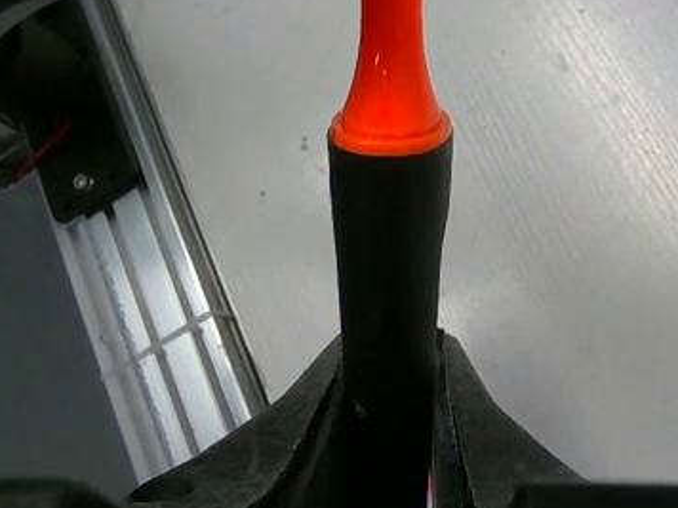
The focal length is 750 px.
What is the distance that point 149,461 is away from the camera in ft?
1.563

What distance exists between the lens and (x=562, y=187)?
0.396m

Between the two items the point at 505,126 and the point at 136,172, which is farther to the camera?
the point at 136,172

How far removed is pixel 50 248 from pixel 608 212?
0.371 m

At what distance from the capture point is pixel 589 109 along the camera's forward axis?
39.6 centimetres

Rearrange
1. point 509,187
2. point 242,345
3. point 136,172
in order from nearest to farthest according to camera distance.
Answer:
point 509,187
point 242,345
point 136,172

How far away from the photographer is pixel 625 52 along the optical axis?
39.2cm

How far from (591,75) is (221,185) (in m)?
0.236

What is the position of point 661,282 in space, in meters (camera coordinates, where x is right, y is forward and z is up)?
(0.165, 0.368, -0.015)

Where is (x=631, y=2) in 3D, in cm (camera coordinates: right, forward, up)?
(16.0, 39.5, 13.8)

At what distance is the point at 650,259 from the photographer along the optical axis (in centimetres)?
37.2

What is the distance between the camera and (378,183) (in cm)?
9.2

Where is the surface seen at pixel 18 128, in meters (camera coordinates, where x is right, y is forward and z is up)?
(-0.222, 0.547, 0.088)

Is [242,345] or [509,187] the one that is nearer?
[509,187]

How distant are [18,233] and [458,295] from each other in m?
0.322

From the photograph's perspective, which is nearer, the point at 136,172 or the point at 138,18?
the point at 136,172

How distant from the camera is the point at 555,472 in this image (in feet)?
0.256

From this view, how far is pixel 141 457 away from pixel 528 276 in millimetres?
264

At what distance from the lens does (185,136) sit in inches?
19.92

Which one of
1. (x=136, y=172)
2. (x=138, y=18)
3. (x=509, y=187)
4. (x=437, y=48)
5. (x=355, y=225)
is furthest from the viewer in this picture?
(x=138, y=18)

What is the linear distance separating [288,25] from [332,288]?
0.173 m

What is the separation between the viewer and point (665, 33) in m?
0.385

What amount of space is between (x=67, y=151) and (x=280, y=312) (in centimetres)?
19.5
